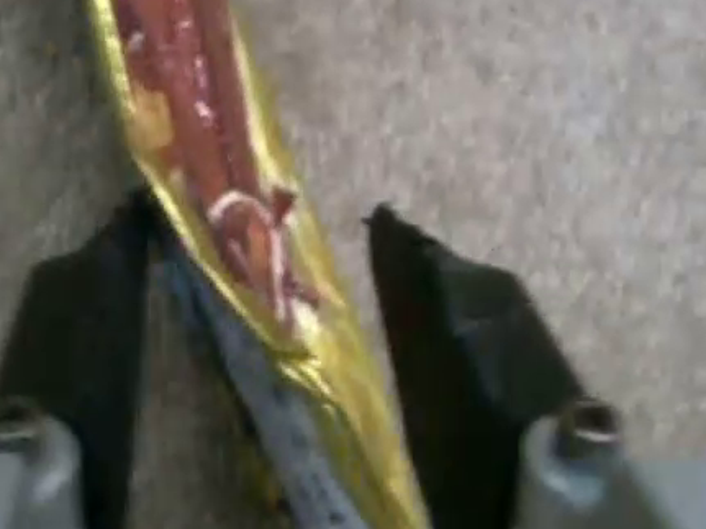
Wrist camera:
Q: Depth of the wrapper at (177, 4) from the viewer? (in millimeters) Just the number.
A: 133
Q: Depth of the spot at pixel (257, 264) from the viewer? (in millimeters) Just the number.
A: 127
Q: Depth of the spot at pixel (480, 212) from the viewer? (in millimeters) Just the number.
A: 210
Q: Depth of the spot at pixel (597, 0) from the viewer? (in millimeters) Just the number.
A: 256
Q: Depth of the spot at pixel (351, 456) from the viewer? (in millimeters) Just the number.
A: 129
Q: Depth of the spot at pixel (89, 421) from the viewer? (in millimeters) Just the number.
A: 85
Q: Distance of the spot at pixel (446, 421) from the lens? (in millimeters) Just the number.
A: 107
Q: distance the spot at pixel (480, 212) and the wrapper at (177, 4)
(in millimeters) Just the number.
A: 101
